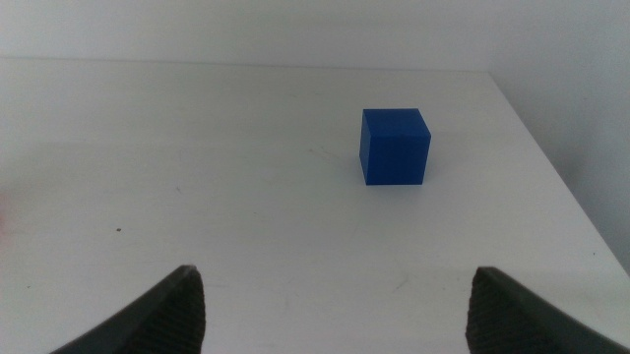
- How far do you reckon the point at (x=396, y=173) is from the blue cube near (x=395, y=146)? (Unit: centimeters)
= 2.9
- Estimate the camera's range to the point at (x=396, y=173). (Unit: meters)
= 0.393
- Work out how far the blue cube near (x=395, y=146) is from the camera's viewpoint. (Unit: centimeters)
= 37.6
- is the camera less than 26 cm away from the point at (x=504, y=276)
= Yes.
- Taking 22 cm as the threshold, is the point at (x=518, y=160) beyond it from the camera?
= Yes.
